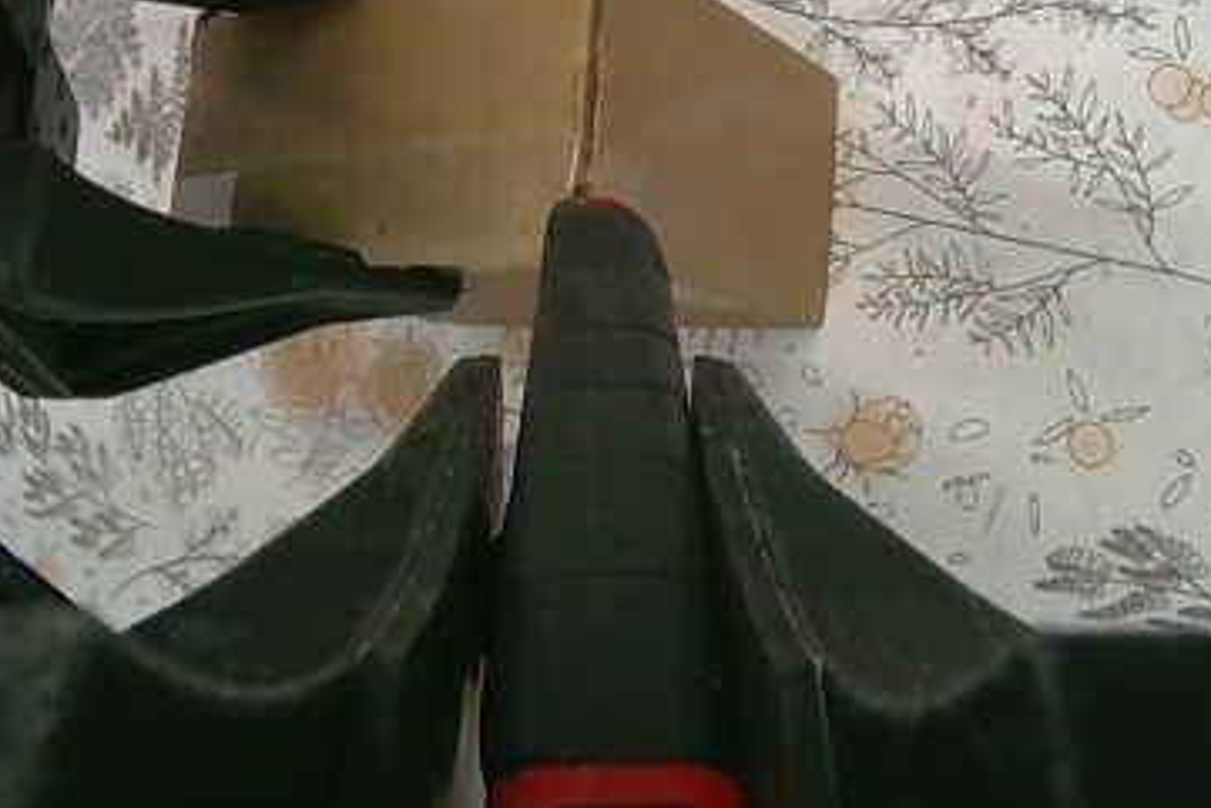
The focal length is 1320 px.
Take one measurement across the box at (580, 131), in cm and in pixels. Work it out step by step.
True size ≈ 14.6 cm
Endpoints: (187, 125), (834, 135)
Size in the image = √((834 − 187)² + (135 − 125)²) = 647 px
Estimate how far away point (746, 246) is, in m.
0.278
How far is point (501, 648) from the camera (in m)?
0.099
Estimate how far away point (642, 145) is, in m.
0.245
